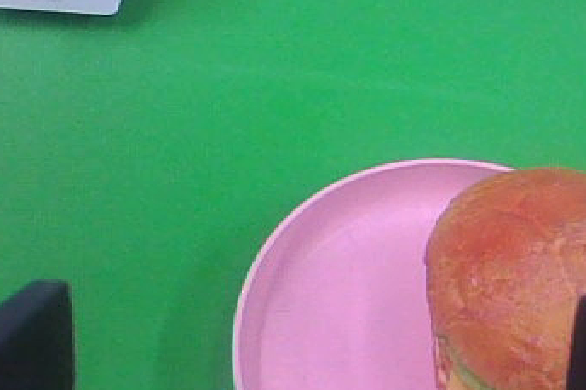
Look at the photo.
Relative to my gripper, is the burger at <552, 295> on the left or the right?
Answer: right
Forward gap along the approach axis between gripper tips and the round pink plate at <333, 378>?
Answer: 20.8 centimeters
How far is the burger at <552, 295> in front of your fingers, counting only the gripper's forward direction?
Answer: 16.3 centimeters
